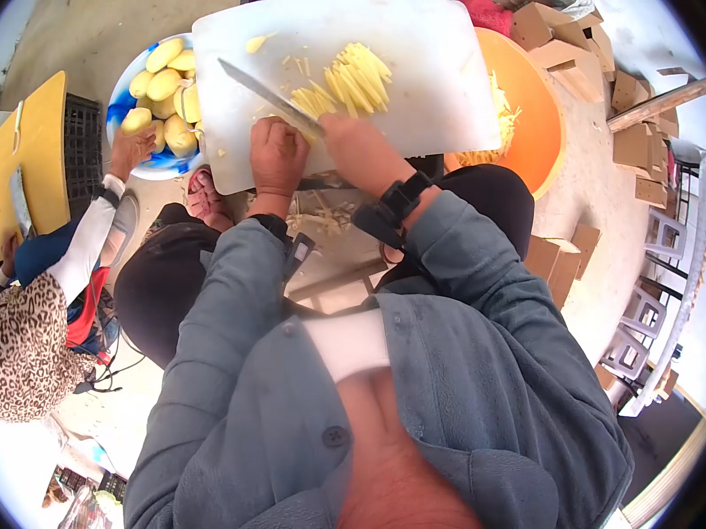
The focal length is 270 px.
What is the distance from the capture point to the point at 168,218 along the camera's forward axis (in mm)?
404

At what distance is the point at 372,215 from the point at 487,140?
1.132 ft

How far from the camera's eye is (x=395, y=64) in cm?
37.7

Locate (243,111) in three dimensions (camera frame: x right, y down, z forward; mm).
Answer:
(-172, -247, 359)

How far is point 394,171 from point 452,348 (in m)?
0.196

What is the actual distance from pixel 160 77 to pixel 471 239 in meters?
0.711

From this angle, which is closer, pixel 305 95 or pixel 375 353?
pixel 375 353

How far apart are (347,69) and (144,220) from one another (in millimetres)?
661

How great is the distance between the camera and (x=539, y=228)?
92.7 centimetres

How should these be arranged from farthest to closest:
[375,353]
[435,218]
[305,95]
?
[305,95], [435,218], [375,353]

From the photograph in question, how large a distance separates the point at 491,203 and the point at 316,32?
398mm

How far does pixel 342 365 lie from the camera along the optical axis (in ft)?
0.594

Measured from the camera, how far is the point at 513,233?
33.4 cm

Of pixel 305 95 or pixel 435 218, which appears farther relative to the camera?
pixel 305 95

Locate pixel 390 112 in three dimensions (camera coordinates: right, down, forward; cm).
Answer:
(6.7, -25.5, 40.4)

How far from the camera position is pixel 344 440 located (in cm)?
13.3

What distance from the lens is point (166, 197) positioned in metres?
0.602

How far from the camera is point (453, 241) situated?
0.287m

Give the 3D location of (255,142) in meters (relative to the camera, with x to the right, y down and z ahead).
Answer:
(-0.137, -0.174, 0.338)

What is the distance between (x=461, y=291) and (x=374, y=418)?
0.190 m

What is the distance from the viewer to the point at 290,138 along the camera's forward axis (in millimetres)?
371

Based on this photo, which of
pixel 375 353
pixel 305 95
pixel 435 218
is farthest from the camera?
pixel 305 95
